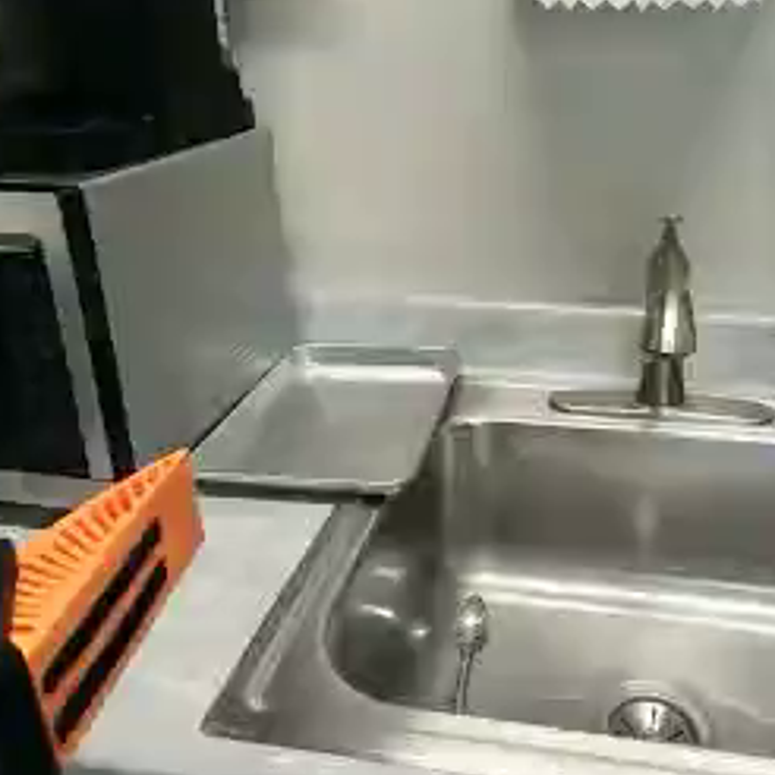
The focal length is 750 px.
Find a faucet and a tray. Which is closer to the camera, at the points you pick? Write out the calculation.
Faucet: at (669, 297), depth ≈ 66.9 cm
Tray: at (341, 420), depth ≈ 85.3 cm
Depths: 66.9 < 85.3
Closer to the camera: faucet
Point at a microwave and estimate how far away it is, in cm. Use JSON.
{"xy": [96, 313], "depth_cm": 60.1}
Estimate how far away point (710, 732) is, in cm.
71.4
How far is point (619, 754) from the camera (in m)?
0.47
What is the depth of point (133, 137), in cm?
66.7
